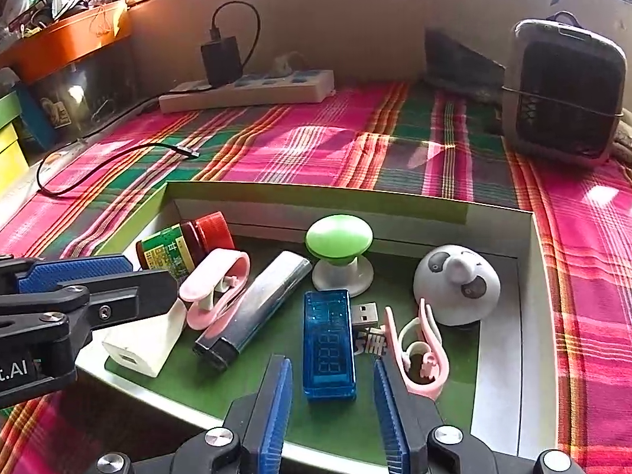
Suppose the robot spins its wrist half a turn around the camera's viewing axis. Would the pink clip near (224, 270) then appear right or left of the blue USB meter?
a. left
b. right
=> b
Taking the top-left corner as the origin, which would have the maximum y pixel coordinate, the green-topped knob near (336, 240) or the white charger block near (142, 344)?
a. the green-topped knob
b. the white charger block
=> b
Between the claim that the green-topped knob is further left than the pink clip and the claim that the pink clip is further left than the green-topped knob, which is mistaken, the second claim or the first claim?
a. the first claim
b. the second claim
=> a
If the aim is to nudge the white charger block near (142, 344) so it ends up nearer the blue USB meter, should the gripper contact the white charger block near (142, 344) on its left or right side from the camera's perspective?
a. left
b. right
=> a
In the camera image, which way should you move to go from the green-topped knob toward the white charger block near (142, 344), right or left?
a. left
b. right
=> a
